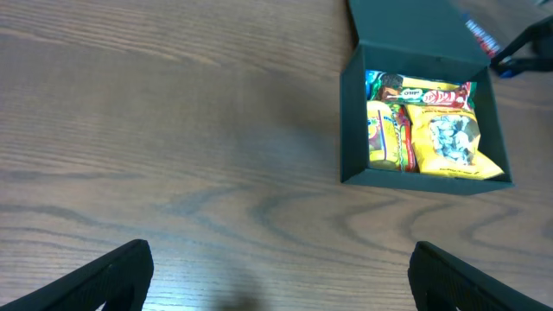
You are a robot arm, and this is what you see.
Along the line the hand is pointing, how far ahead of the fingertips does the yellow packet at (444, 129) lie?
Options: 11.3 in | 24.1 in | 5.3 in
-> 11.3 in
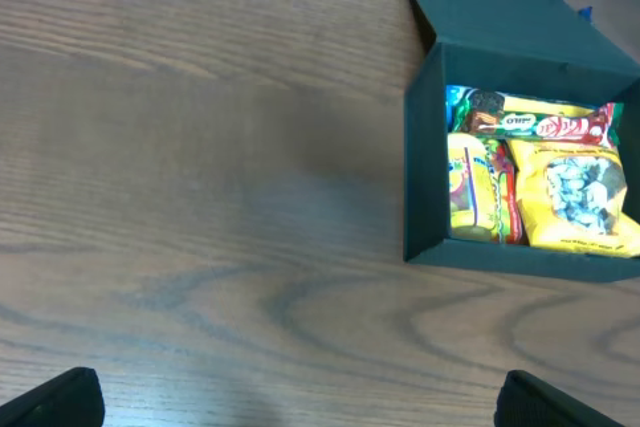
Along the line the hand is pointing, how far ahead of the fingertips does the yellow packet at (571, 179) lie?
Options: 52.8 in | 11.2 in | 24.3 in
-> 11.2 in
